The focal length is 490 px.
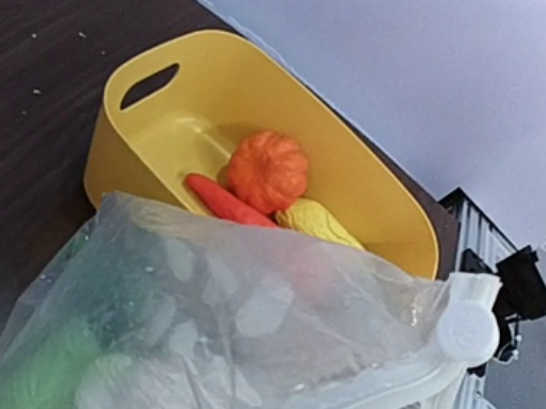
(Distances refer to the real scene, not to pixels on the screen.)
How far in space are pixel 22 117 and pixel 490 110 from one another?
0.623m

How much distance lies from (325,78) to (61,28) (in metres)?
0.401

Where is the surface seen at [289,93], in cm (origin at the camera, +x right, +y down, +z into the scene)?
(1.7, -11.0, 47.3)

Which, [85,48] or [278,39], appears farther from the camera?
[278,39]

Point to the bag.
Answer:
(145, 380)

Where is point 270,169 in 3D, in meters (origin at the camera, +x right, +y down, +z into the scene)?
(-0.002, -0.033, 0.457)

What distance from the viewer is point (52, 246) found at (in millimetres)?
367

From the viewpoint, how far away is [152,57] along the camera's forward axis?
38.2cm

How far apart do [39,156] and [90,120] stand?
0.072 m

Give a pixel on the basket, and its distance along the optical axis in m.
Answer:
(188, 84), 0.474 m

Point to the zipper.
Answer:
[361, 402]

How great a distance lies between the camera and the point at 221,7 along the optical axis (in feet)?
2.351

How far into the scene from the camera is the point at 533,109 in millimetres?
647

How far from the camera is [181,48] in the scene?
0.417 meters

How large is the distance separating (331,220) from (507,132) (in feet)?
1.234

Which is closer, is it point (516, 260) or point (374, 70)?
point (516, 260)

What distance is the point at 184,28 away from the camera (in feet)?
2.010

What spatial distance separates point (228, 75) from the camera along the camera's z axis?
1.582 feet

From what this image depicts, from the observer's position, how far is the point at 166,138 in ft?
1.604
